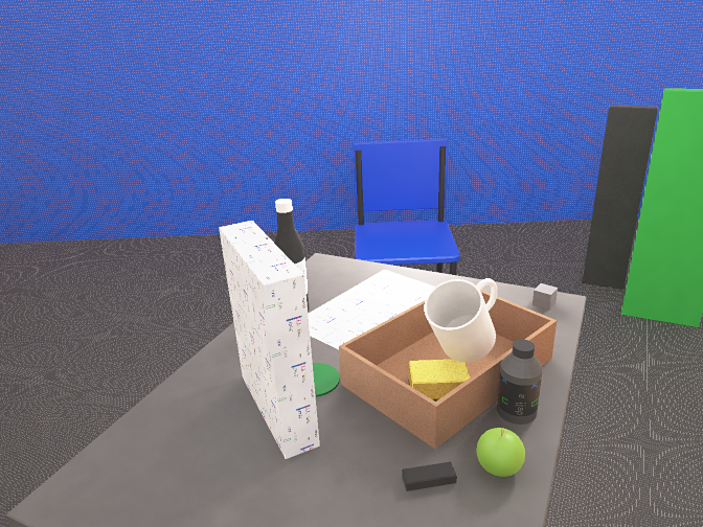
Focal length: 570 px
1. What's the camera's distance to the bottle located at (519, 384)?
Options: 31.0in | 65.5in
31.0in
2. Camera-wise, the sponge located at (436, 376) or the box located at (272, 335), which is closer?
Options: the box | the sponge
the box
3. Please verify whether the lens is less than 14in from the block located at (429, 476).
Options: Yes | No
No
